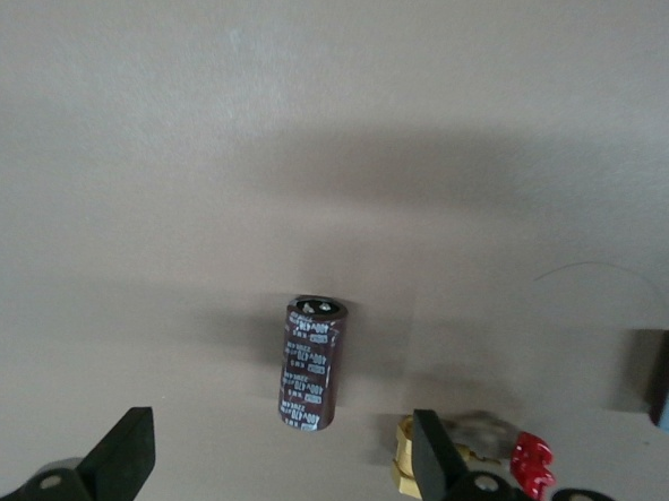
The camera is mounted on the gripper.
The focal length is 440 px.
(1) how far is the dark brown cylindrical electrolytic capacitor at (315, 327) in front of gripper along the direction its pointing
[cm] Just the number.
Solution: 4.2
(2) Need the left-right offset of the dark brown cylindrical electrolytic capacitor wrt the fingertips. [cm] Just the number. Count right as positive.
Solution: +1.2
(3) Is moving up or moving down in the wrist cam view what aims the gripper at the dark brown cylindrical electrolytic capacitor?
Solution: up
